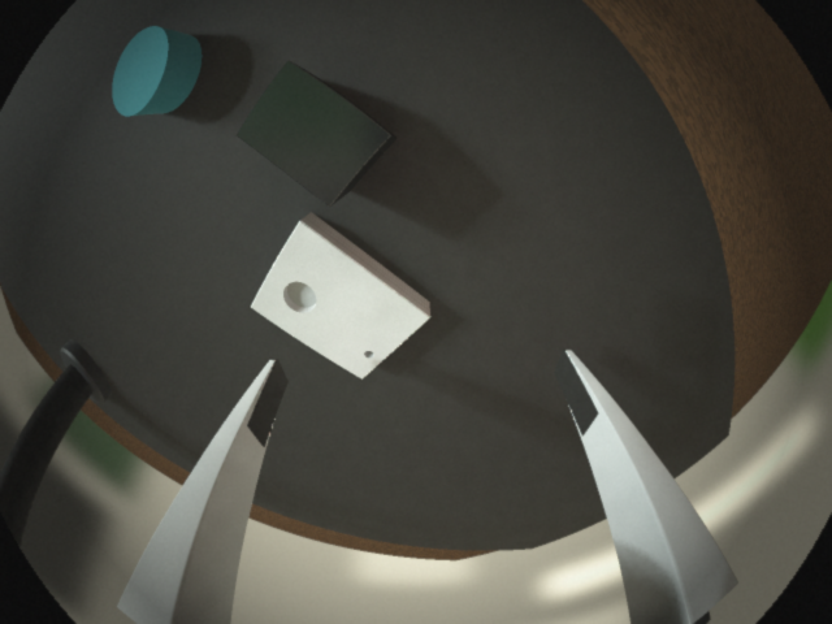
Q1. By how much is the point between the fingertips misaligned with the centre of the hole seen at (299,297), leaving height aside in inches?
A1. 2.1 in

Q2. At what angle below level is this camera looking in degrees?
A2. 57 deg

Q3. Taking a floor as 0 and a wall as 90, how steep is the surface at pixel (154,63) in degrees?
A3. 0 deg

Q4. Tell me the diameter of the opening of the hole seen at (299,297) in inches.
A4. 0.6 in

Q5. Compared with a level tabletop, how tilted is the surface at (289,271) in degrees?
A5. 0 deg

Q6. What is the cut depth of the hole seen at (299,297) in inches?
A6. 0.2 in

